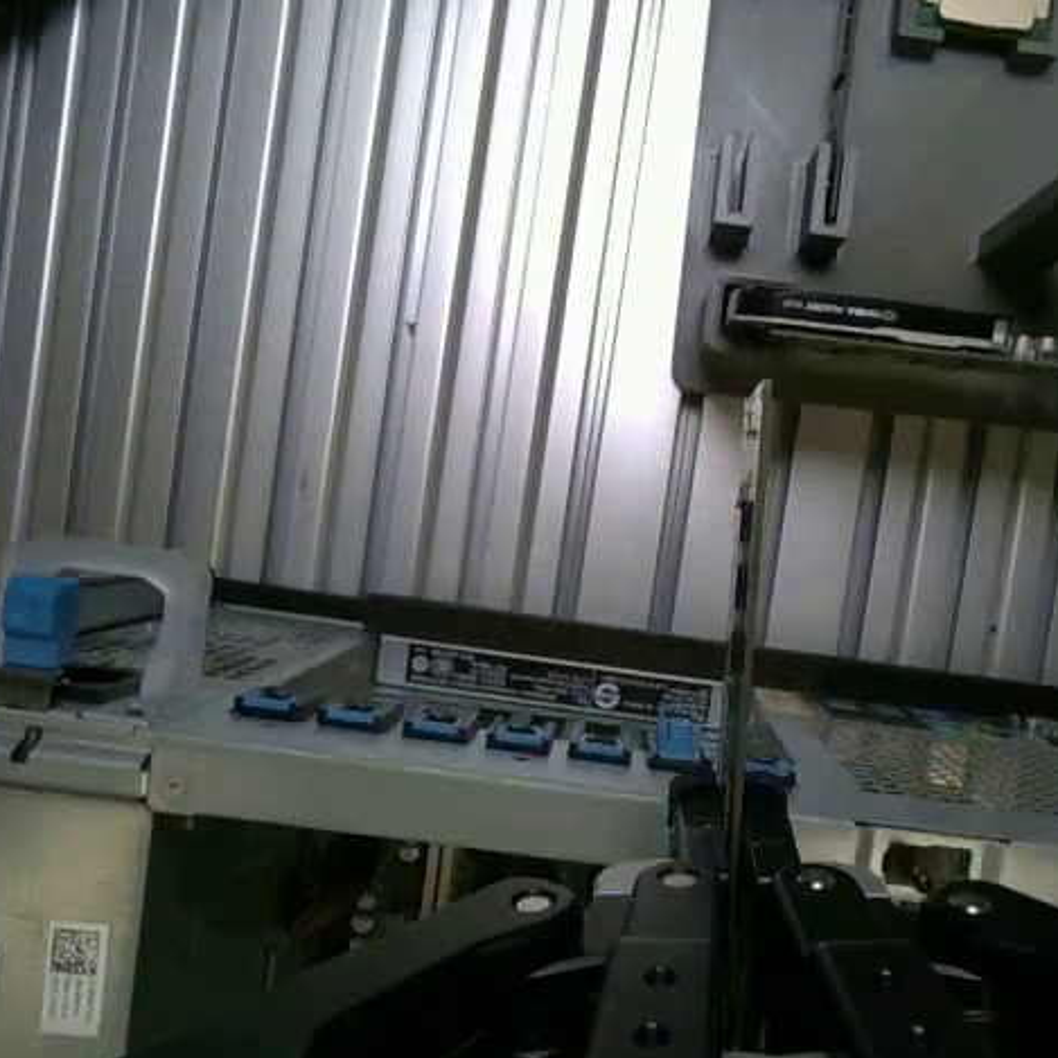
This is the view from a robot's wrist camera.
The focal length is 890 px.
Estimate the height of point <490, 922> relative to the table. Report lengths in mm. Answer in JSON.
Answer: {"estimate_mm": 264}
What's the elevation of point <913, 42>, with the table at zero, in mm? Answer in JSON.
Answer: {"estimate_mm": 15}
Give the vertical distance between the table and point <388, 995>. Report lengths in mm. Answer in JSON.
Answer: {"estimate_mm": 278}
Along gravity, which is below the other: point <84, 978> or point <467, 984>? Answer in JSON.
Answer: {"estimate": "point <84, 978>"}
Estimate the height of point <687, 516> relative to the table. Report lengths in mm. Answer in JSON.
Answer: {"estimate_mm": 0}
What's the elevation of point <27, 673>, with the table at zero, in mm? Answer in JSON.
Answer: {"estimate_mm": 157}
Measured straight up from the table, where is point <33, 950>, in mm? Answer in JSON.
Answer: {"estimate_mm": 162}
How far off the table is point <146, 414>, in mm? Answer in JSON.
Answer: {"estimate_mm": 0}
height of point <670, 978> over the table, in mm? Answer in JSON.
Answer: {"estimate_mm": 275}
